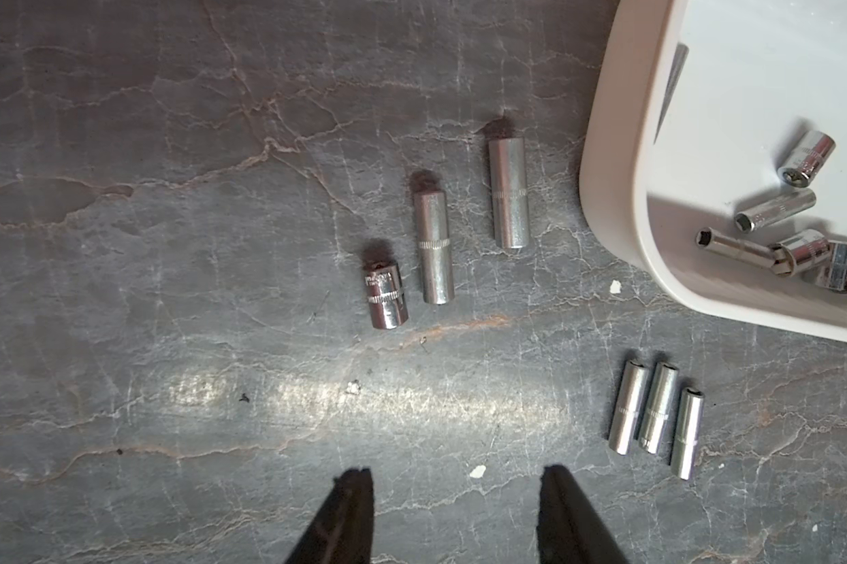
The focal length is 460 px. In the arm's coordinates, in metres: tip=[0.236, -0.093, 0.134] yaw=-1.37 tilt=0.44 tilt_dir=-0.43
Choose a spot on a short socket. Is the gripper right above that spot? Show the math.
Short socket: pixel (388, 311)
Where the gripper would land: (387, 320)
Offset right in the image: about 0.001 m
Offset up in the image: about 0.004 m
Image right, in the arm's axes = (cos(yaw), sin(yaw)) = (cos(-1.37), sin(-1.37)) = (0.199, -0.980)
Image up, in the arm's axes = (-sin(yaw), cos(yaw)) = (0.980, 0.199)
Move = offset right * image right + offset up * image up = 0.001 * (0.199, -0.980) + 0.004 * (0.980, 0.199) = (0.004, 0.000) m
New position = tip + move = (0.236, -0.093) + (0.004, 0.000) = (0.240, -0.093) m
Length of the move = sqrt(0.004^2 + 0.000^2) = 0.004 m
Lined up (within 0.02 m)? 0.004 < 0.02, so yes
